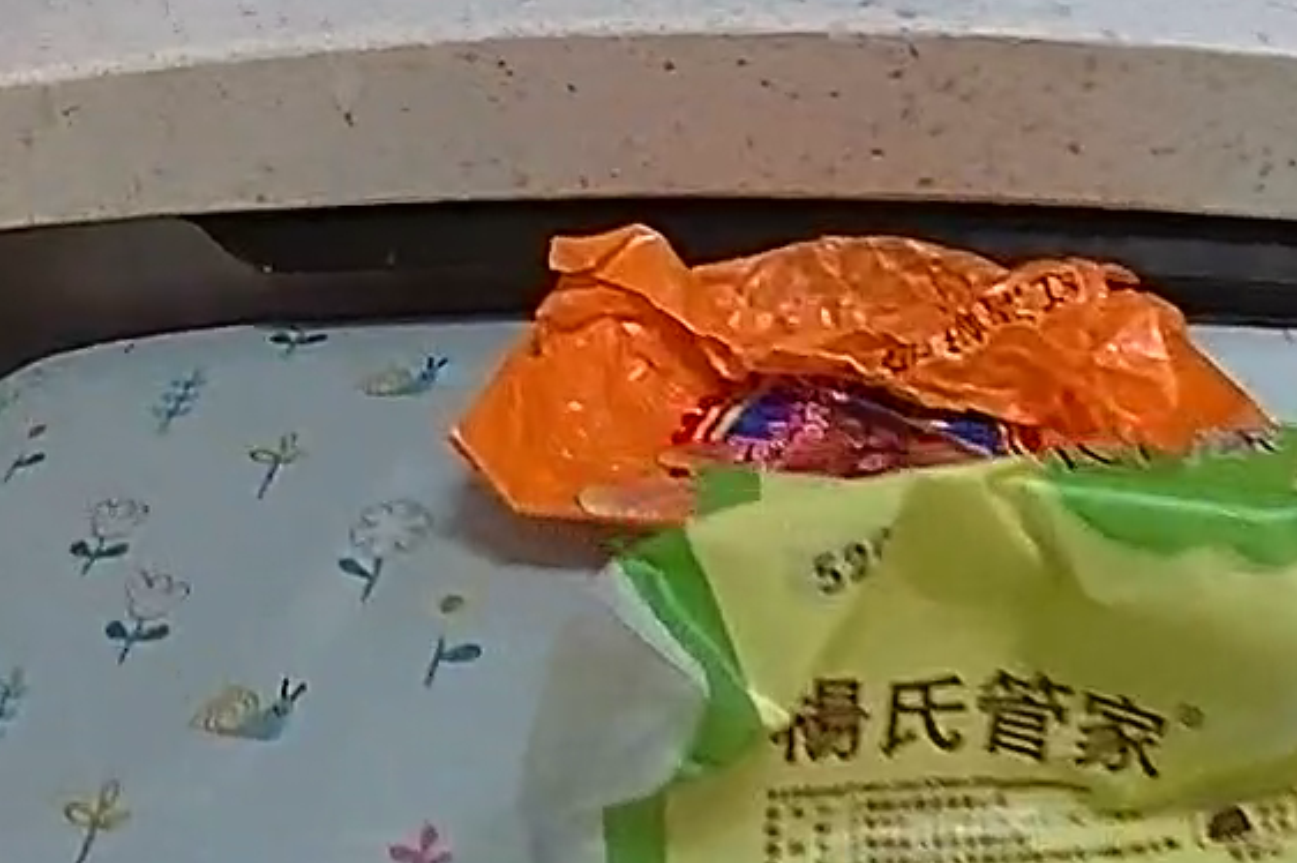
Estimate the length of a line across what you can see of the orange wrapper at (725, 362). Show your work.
Actual size ≈ 13.8 cm
Edges: (479, 396), (1168, 303)
Size in the image = sqrt((1168 - 479)^2 + (396 - 303)^2) = 695 px
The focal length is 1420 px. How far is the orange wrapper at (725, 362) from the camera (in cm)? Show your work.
Distance = focal length * actual size / size in the image = 1420 * 13.8 / 695 = 28.2 cm
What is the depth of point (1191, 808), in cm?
17.7
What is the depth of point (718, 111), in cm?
28.2
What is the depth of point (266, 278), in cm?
32.2
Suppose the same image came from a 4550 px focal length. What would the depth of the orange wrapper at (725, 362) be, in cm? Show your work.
Distance = focal length * actual size / size in the image = 4550 * 13.8 / 695 = 90.3 cm
